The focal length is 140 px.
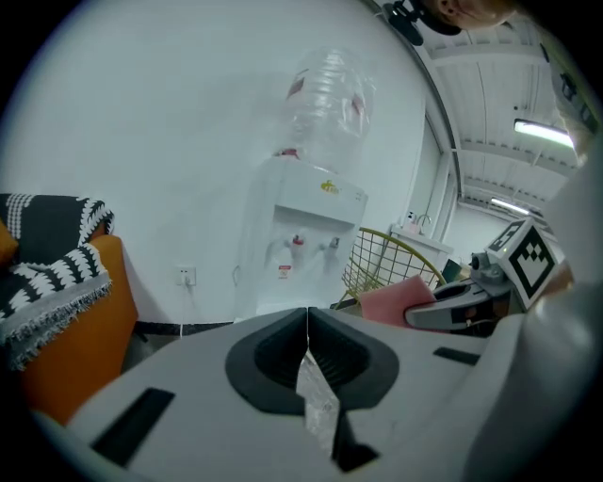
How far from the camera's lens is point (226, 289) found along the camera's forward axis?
56.2 cm

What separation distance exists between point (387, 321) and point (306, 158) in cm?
40.5

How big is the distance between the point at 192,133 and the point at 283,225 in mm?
437

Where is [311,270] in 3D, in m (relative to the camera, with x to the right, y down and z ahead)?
(0.023, 0.096, 0.427)

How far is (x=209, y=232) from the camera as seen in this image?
1.507ft

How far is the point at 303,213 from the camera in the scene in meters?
0.343

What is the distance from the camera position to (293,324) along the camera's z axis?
0.274 ft

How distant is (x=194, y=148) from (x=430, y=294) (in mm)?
661

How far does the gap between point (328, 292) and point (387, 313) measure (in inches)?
13.04

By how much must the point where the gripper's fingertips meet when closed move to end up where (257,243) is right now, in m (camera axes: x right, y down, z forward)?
(-0.108, -0.045, 0.190)

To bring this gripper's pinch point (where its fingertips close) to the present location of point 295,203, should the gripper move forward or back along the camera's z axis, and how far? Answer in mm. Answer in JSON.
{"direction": "forward", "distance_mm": 189}

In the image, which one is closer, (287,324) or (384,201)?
(287,324)

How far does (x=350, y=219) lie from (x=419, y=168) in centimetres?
137.8

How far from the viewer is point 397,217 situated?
1.102m

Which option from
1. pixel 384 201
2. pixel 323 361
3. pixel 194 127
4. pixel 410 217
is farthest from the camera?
pixel 410 217

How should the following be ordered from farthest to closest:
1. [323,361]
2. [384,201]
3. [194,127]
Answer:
[384,201] → [194,127] → [323,361]

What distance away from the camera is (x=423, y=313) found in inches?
5.03

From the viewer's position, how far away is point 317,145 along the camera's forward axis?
1.177 ft

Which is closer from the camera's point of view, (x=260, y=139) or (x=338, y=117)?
(x=338, y=117)

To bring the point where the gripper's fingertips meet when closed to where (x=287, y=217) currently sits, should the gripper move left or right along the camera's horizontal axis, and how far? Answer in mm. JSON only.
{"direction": "left", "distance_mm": 45}

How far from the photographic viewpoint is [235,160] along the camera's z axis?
42.2 centimetres

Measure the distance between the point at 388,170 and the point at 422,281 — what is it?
3.197ft

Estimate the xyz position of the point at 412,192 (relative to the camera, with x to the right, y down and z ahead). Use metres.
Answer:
(1.009, -0.437, 1.103)

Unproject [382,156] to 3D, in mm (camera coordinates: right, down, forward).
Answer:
(501, -530, 769)

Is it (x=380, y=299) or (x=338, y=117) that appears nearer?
(x=380, y=299)

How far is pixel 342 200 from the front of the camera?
35.2 centimetres

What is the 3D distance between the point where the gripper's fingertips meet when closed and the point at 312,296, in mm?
382
